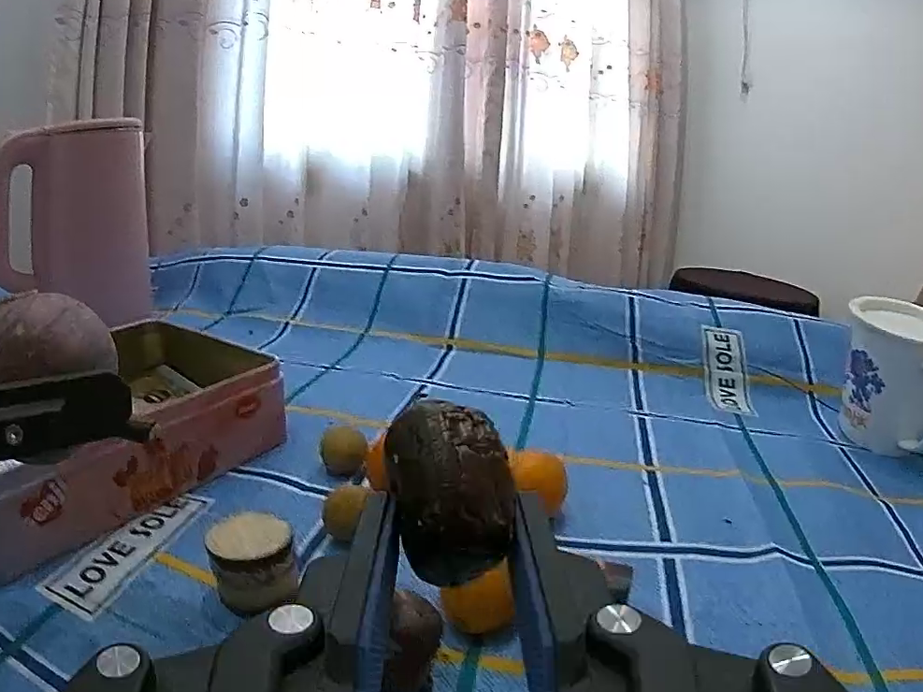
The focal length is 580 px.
Query: Asked which side of the white mug the small yellow fruit at (334, 508) is on, which answer would be a lie, left or right?
Result: right
Query: Scanning the photo from the right edge inward, does the small yellow fruit at (334, 508) show up earlier than the white mug?
Result: no
Query: Towing the white mug and the dark wrinkled fruit at (442, 453) away from the lens together, is the dark wrinkled fruit at (442, 453) the trailing one?
Result: yes
Query: Suppose someone insists the dark wrinkled fruit at (442, 453) is not farther from the camera than the small yellow fruit at (334, 508). Are they right or wrong?
Result: right
